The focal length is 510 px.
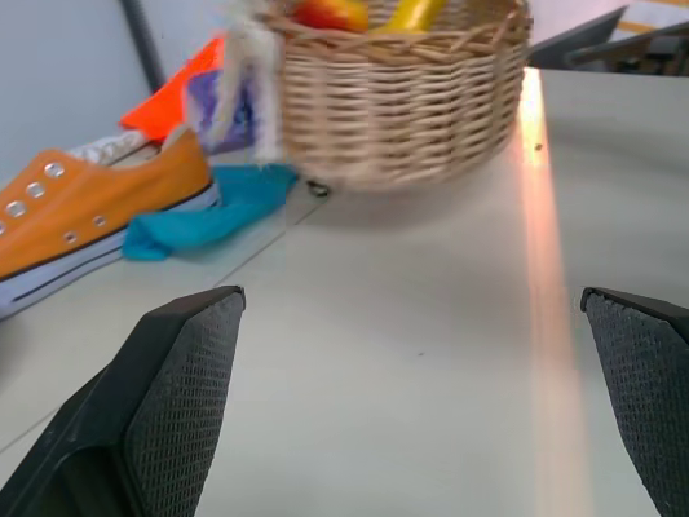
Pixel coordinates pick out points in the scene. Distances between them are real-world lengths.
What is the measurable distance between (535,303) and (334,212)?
192mm

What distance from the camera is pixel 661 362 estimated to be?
0.247 feet

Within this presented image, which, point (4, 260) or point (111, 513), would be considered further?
point (4, 260)

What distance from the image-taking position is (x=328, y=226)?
1.379ft

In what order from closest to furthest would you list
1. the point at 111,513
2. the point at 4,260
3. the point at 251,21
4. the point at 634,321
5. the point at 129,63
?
the point at 111,513, the point at 634,321, the point at 251,21, the point at 4,260, the point at 129,63

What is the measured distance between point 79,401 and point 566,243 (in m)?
0.36

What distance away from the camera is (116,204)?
0.40 m

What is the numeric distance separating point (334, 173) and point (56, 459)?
0.26 m

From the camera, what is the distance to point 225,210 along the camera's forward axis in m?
0.43

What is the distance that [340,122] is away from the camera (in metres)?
0.29

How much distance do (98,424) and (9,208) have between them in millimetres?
379

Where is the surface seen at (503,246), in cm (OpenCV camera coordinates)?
(11.6, -0.9, 36.9)

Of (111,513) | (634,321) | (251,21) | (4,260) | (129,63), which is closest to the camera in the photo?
(111,513)

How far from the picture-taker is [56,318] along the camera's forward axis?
0.37 m

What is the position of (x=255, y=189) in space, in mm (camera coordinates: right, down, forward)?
(-81, -64, 475)

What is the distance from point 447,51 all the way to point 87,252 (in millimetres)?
305

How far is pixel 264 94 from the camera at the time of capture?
296 mm

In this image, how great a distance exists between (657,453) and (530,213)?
347 millimetres

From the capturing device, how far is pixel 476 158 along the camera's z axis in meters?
0.31

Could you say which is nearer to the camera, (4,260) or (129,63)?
(4,260)

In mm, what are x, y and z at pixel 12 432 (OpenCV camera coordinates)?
(-183, 96, 286)

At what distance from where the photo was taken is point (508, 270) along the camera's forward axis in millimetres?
345
